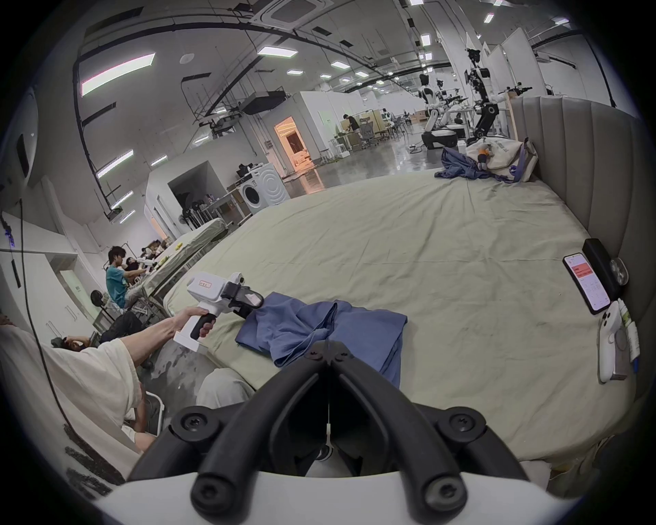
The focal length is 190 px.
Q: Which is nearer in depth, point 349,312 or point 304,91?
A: Point 349,312 is closer.
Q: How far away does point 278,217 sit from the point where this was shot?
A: Around 1177 millimetres.
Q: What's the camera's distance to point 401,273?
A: That's 409 millimetres.
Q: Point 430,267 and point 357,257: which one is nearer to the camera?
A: Point 430,267 is nearer the lens.
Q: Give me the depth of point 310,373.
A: Point 310,373 sits about 78 millimetres away.
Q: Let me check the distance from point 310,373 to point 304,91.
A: The distance is about 8010 millimetres.
